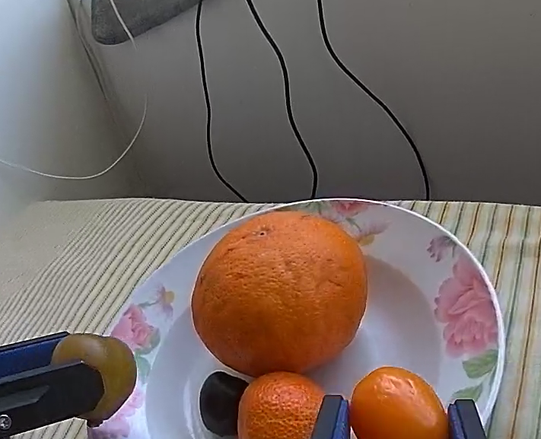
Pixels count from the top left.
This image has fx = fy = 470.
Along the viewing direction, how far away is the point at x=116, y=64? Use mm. That's 552 mm.
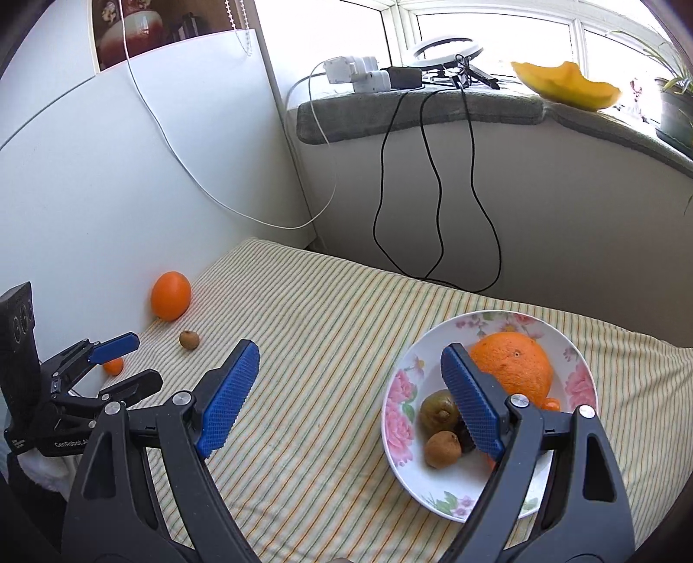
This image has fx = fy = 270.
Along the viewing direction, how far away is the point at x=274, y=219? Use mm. That's 519 mm.
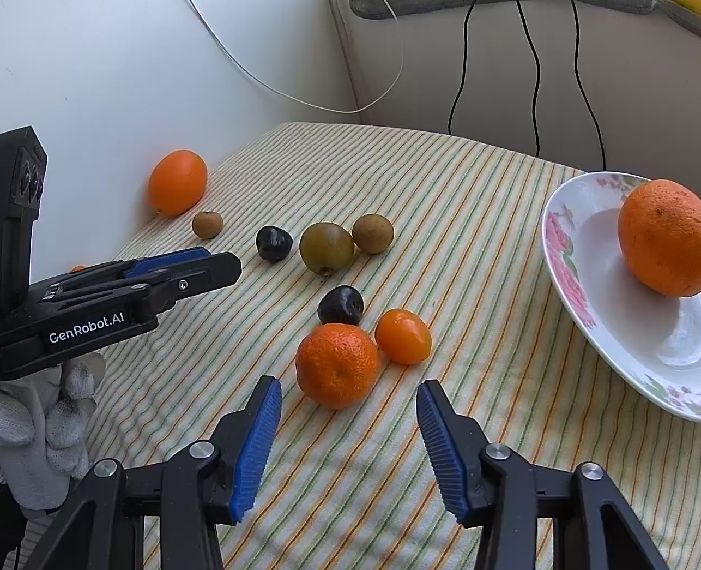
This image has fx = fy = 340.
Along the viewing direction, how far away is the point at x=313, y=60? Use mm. That's 426 mm.
